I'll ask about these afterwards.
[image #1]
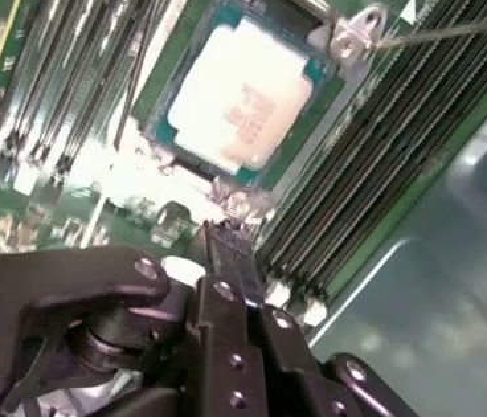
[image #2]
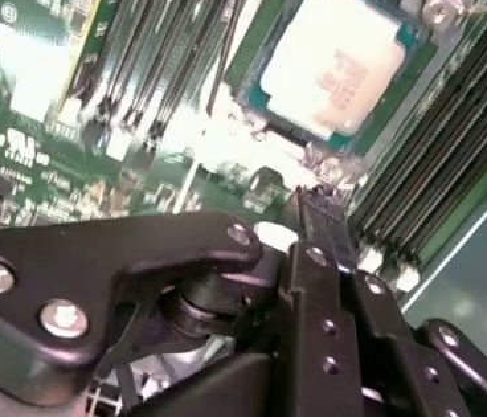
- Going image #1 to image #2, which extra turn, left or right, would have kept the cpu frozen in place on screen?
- right
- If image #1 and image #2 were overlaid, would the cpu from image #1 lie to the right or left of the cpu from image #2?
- left
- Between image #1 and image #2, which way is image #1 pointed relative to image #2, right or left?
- right
